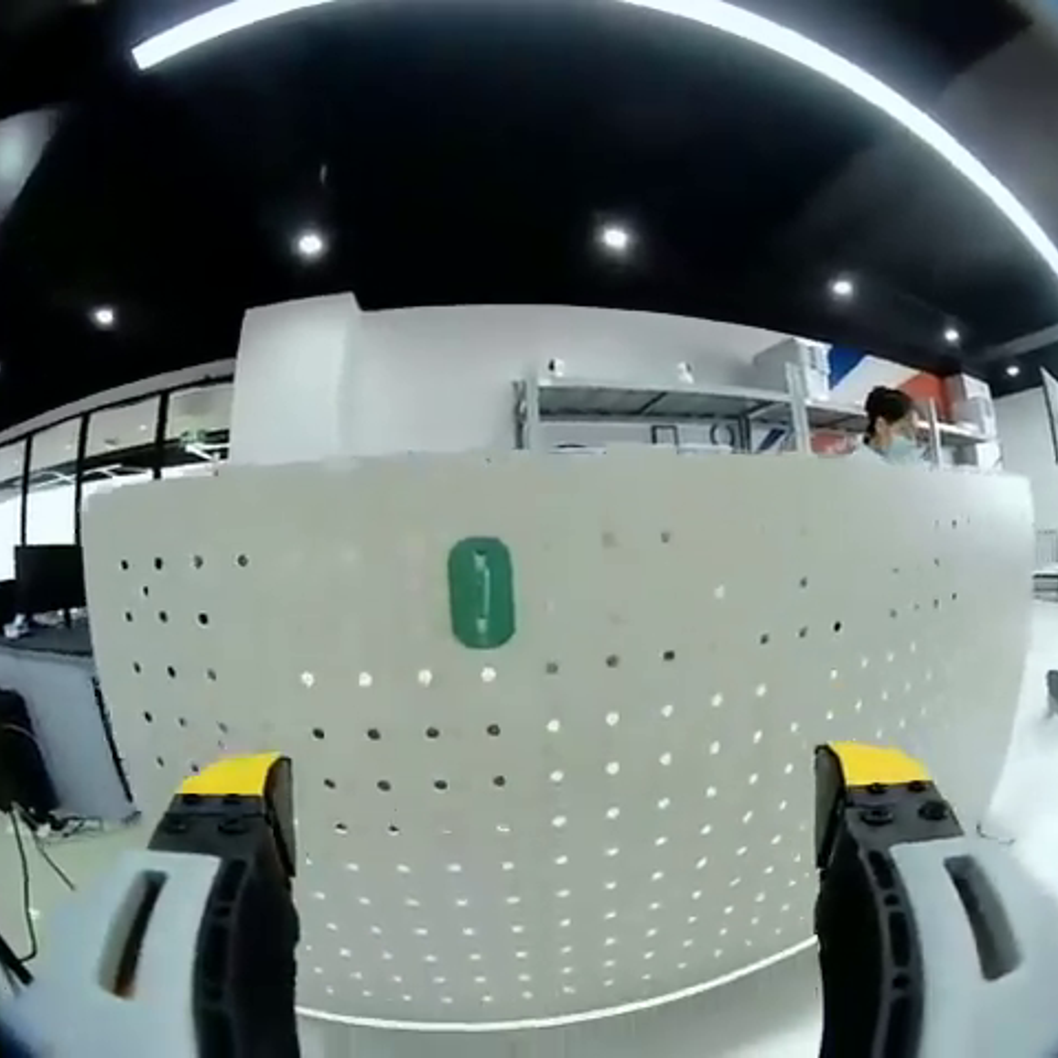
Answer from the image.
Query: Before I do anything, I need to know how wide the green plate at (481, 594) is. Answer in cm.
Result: 2.6 cm
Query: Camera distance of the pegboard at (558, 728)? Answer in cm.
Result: 18.8 cm
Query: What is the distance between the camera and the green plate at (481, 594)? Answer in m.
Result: 0.183 m
